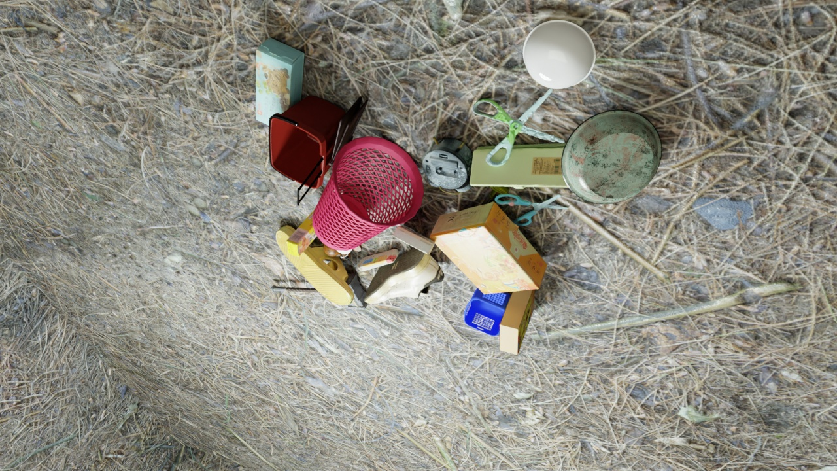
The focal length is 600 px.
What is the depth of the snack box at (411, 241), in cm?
124.9
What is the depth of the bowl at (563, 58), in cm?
89.8
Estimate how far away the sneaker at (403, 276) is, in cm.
140.5
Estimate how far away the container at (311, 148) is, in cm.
113.9
